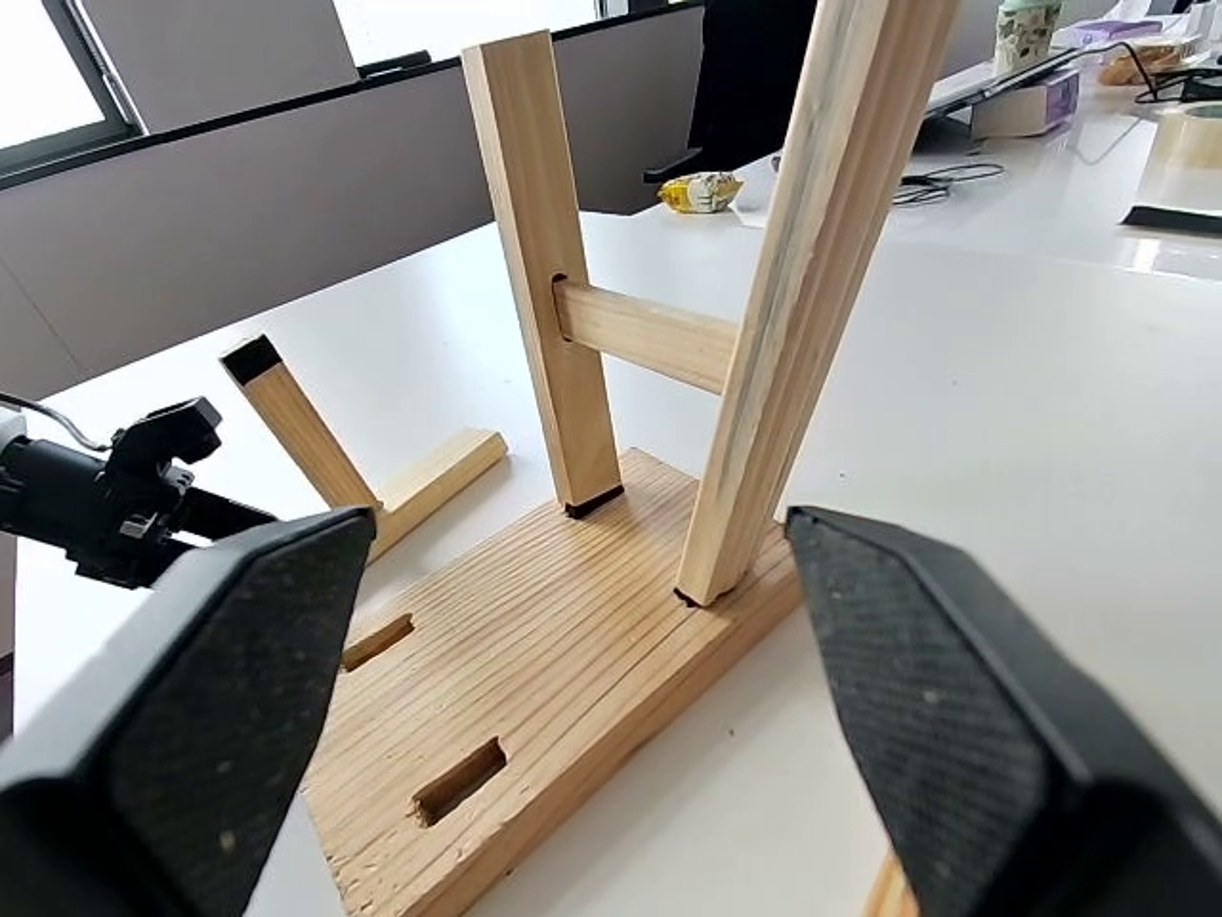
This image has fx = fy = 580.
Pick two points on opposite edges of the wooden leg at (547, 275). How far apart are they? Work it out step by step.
Actual span: about 3.4 cm
Edges: (513, 283), (586, 268)
Span in pixels = sqrt((586 - 513)^2 + (283 - 268)^2) = 75 px
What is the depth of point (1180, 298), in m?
0.398
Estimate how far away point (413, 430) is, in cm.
46.0
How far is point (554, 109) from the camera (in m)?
0.236
